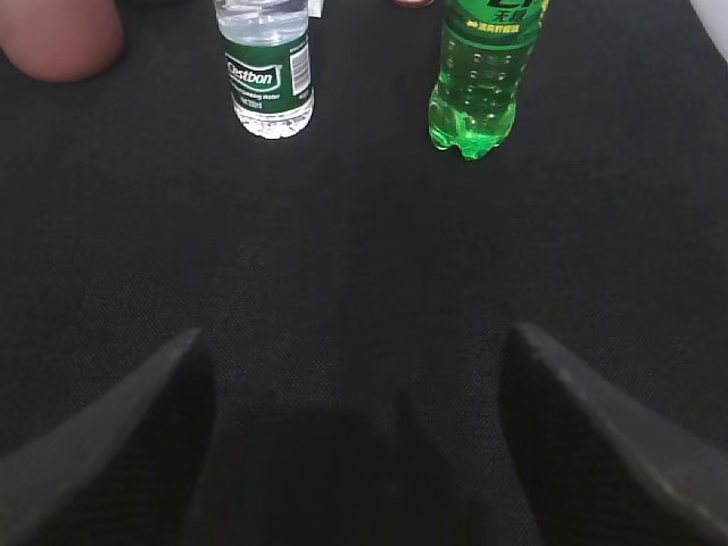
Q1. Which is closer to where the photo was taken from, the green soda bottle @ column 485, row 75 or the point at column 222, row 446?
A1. I'd say the point at column 222, row 446.

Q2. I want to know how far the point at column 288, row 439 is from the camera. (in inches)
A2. That's 9.0 inches.

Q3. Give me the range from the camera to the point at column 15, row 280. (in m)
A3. That's 0.273 meters.

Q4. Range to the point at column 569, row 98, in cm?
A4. It's roughly 38.0 centimeters from the lens.

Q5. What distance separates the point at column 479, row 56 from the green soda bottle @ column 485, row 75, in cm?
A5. 1.3 centimeters or so.

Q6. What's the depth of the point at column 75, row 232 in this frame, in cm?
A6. It's 29.3 centimeters away.

